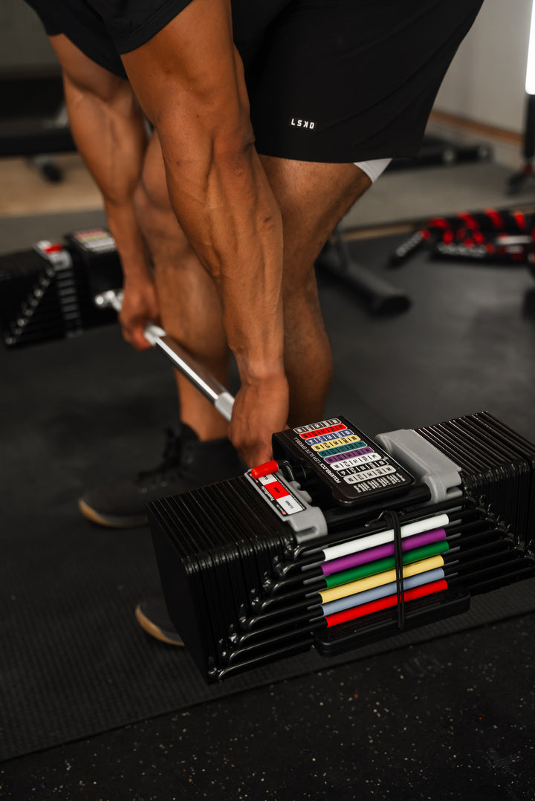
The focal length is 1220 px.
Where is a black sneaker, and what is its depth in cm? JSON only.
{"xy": [163, 479], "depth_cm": 185.3}
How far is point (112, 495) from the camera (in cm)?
187.1
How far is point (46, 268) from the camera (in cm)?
214.2
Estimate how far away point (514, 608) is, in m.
1.63
